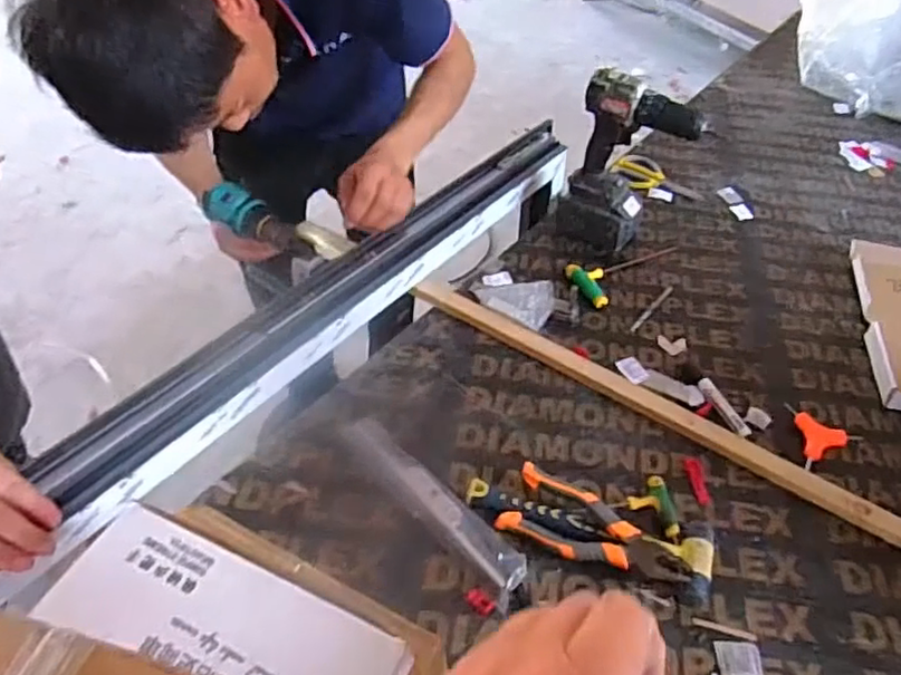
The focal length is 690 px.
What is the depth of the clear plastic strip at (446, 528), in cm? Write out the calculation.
Opposite edges: (352, 421), (528, 603)
True span across the view ≈ 26.0 cm
Apparent span = √((528 − 352)² + (603 − 421)²) = 253 px
Depth = focal length × true span ÷ apparent span = 690 × 26.0 ÷ 253 = 70.9 cm
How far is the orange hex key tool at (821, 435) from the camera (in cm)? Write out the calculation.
Opposite edges: (791, 407), (807, 469)
True span across the view ≈ 7.7 cm
Apparent span = √((807 − 791)² + (469 − 407)²) = 64 px
Depth = focal length × true span ÷ apparent span = 690 × 7.7 ÷ 64 = 83.0 cm
